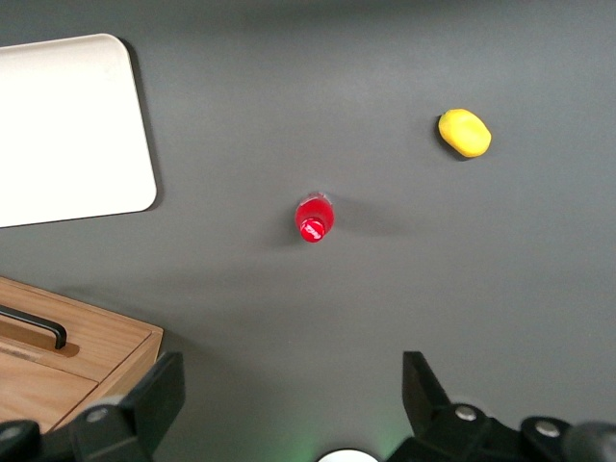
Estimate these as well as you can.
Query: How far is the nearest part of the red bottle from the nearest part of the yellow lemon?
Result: 19.3 centimetres.
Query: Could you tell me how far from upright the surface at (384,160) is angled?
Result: 90 deg.
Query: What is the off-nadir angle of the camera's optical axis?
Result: 11 deg.
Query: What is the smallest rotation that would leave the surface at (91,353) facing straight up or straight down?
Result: 88 deg.
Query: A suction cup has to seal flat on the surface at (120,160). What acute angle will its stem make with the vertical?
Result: 0 deg.
